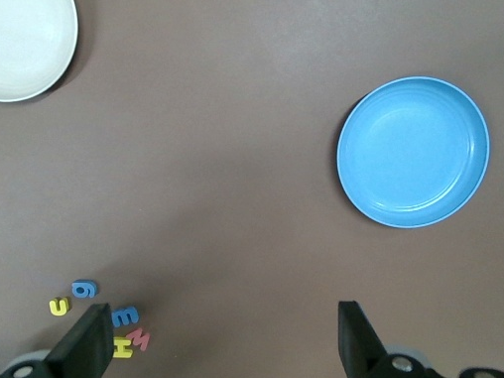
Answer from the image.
Is the breadth of the blue plate smaller than 0.4 m? Answer yes or no.
=> Yes
